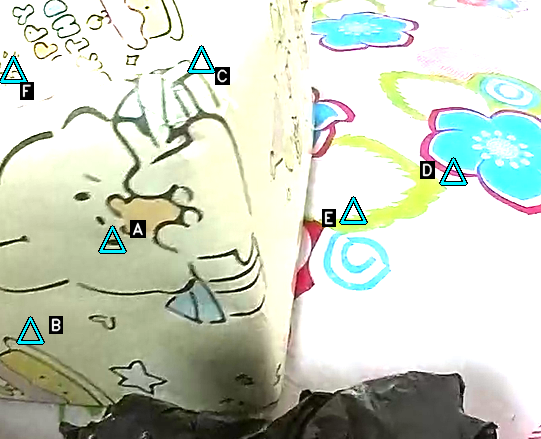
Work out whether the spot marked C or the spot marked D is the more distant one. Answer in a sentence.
Of the spot marked C and the spot marked D, the one sitting further away is the spot marked D.
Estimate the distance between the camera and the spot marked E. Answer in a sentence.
The spot marked E has a depth from the camera of 187 mm.
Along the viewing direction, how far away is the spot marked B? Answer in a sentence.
In this image, the depth of the spot marked B is roughly 101 mm.
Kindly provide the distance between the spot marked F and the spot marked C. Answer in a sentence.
A straight line from the spot marked F to the spot marked C would be 190 mm long.
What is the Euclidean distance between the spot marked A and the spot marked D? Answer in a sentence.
The segment joining the spot marked A and the spot marked D has a length of 160 mm.
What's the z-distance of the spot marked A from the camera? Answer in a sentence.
Measured from the camera, the spot marked A is 80 mm away.
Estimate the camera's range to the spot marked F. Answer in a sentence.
The z-distance from the camera to the spot marked F is 211 mm.
